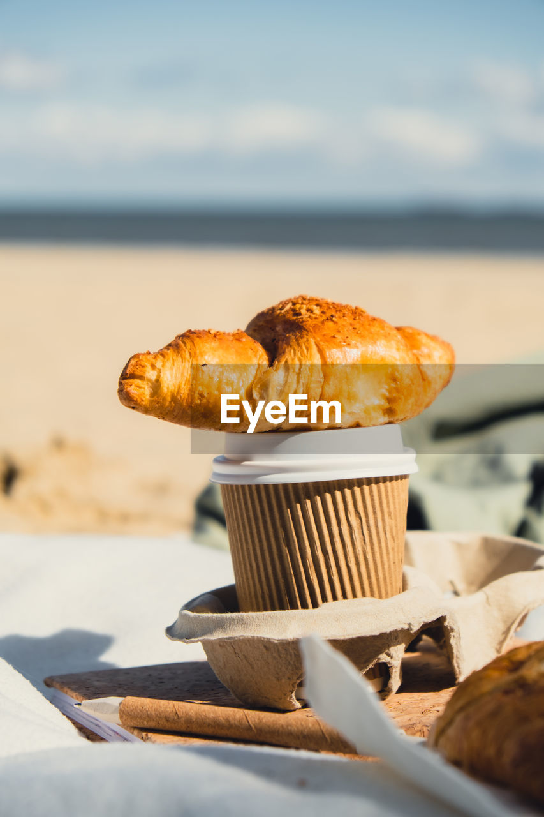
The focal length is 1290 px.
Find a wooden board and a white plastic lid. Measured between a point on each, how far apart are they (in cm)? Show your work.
Wooden board: at (244, 720), depth ~ 55.1 cm
White plastic lid: at (314, 456), depth ~ 57.0 cm
Gap in the image plane ~ 11.6 cm
Depth gap = 57.0 - 55.1 = 1.9 cm
Distance = sqrt(gap in the image plane**2 + depth gap**2) = sqrt(11.6**2 + 1.9**2) = 11.8 cm
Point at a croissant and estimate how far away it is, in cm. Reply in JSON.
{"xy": [293, 368], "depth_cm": 56.4}
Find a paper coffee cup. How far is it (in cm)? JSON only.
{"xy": [314, 516], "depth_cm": 57.3}
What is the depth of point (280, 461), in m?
0.570
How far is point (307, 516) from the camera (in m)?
0.572
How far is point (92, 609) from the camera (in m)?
0.759
